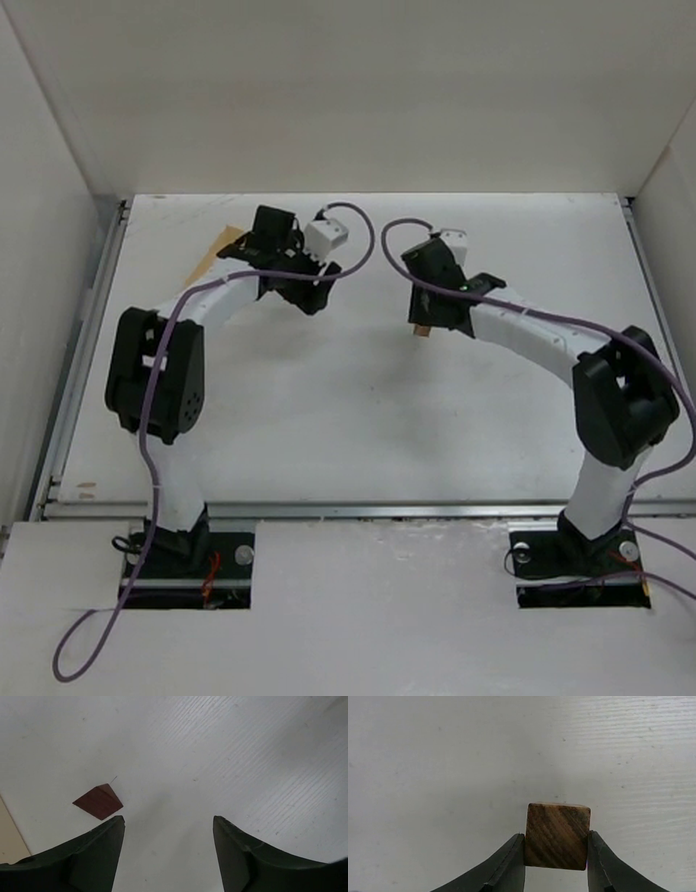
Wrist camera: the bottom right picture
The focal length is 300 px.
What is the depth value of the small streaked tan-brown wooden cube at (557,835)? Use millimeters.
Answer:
135 mm.
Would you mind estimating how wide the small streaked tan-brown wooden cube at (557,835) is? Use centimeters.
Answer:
2.8 cm.
